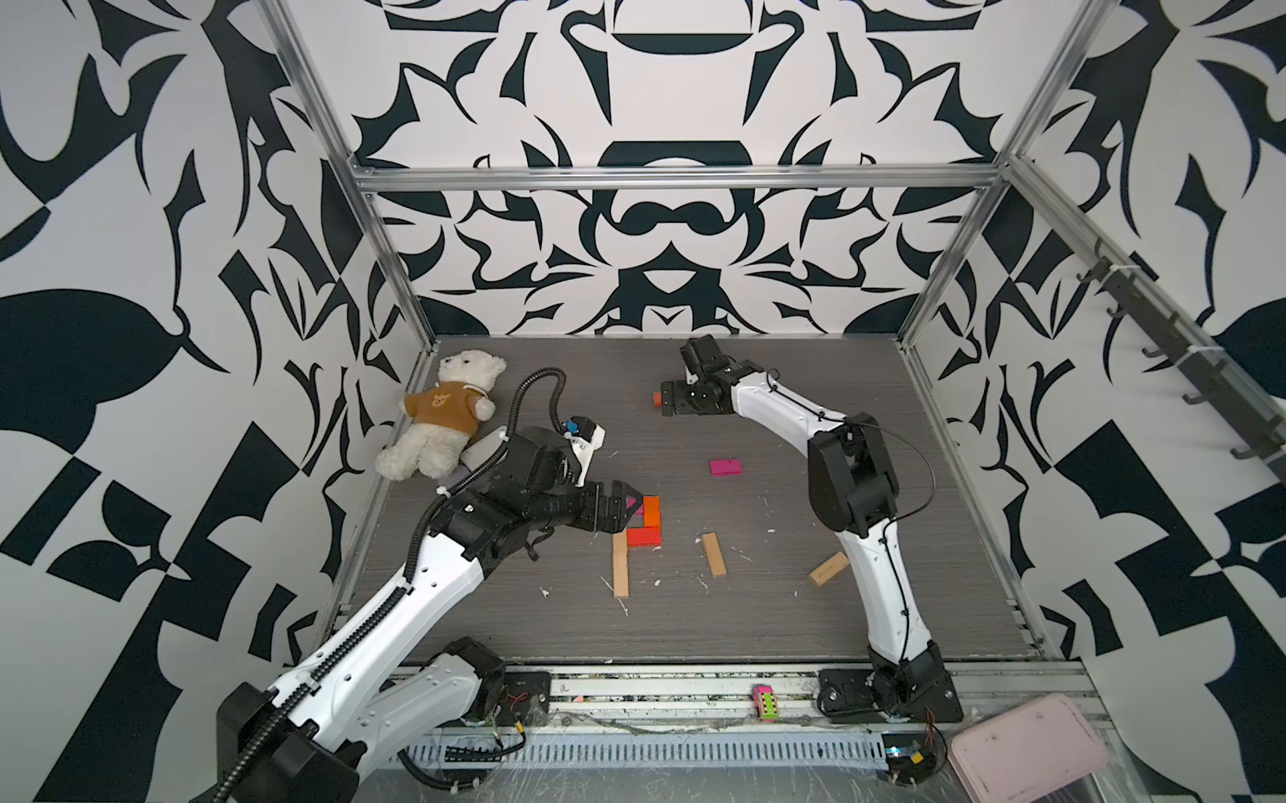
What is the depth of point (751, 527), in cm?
93.5
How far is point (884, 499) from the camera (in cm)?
62.5
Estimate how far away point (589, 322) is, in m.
1.249
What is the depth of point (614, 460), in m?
1.031
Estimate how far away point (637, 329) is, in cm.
125.7
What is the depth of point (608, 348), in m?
1.270
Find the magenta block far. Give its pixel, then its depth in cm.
(718, 466), 100.0 cm
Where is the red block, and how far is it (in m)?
(648, 536), 0.913 m
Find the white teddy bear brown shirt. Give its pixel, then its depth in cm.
(445, 415), 99.6 cm
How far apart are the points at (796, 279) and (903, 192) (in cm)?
26.7
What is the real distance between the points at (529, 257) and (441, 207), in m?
0.195
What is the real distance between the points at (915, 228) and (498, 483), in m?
0.973
